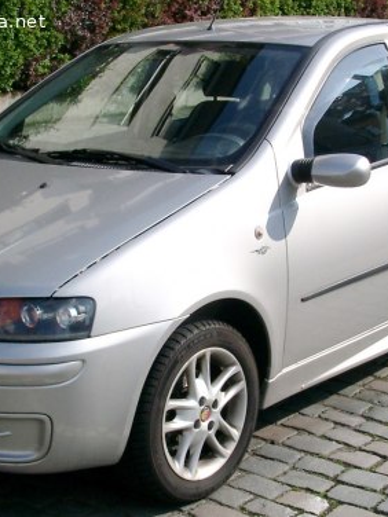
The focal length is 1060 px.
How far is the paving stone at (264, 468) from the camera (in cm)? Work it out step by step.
Endpoints: (242, 461), (285, 471)
Physical size ≈ 17.5 cm
Size in pixels = √((285 − 242)² + (471 − 461)²) = 44 px
Depth = focal length × physical size ÷ size in pixels = 1060 × 17.5 ÷ 44 = 421.6 cm
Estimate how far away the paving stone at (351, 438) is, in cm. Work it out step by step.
Endpoints: (330, 430), (368, 443)
Physical size ≈ 17.3 cm
Size in pixels = √((368 − 330)² + (443 − 430)²) = 40 px
Depth = focal length × physical size ÷ size in pixels = 1060 × 17.3 ÷ 40 = 458.4 cm
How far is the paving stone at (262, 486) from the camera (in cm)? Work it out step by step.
Endpoints: (230, 481), (288, 489)
Physical size ≈ 22.6 cm
Size in pixels = √((288 − 230)² + (489 − 481)²) = 59 px
Depth = focal length × physical size ÷ size in pixels = 1060 × 22.6 ÷ 59 = 406.0 cm
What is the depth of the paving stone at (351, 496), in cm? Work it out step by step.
Endpoints: (330, 490), (379, 502)
Physical size ≈ 18.8 cm
Size in pixels = √((379 − 330)² + (502 − 490)²) = 50 px
Depth = focal length × physical size ÷ size in pixels = 1060 × 18.8 ÷ 50 = 398.6 cm
